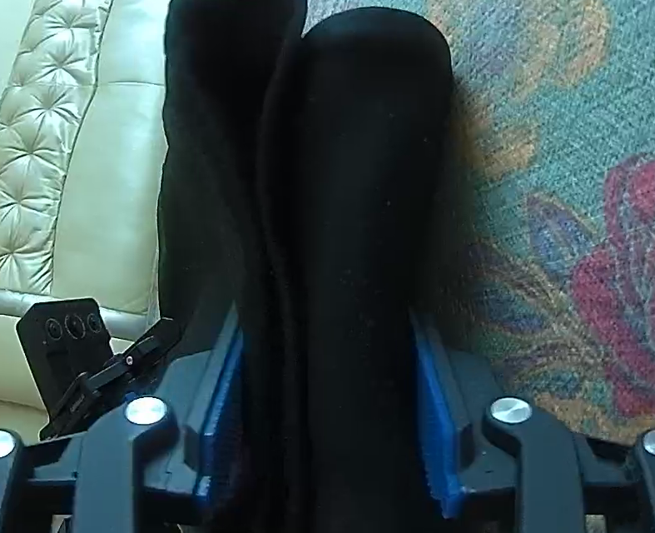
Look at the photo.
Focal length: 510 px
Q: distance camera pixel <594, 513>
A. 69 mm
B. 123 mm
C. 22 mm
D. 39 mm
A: A. 69 mm
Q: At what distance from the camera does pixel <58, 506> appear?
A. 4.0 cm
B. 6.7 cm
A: B. 6.7 cm
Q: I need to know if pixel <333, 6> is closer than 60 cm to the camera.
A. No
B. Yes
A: B. Yes
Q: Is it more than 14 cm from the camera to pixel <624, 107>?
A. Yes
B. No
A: B. No
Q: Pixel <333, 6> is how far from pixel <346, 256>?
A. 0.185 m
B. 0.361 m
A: A. 0.185 m
